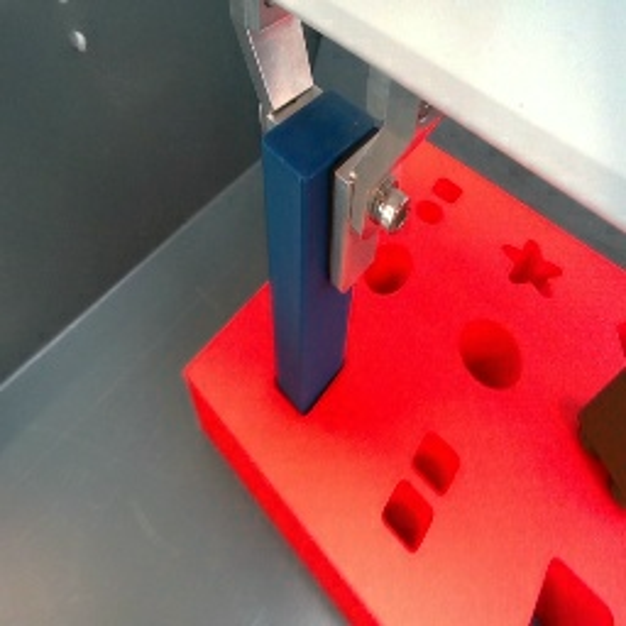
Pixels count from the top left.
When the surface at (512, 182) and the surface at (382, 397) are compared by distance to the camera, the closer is the surface at (382, 397).
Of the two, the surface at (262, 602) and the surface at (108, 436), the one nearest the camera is the surface at (262, 602).
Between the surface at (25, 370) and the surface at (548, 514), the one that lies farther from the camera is the surface at (25, 370).
